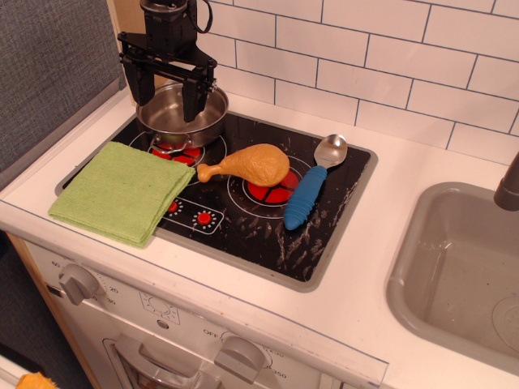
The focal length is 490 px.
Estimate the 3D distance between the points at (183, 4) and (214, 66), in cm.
5.7
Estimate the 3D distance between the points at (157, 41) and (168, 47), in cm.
1.1
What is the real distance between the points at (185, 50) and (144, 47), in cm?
3.7
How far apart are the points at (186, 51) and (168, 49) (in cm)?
2.1
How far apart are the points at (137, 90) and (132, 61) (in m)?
0.03
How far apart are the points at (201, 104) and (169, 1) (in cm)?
10.9
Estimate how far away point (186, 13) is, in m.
0.44
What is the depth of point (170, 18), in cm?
42.1
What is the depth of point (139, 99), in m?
0.49
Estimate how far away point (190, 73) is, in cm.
46.5
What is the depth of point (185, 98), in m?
0.47
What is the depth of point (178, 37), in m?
0.44
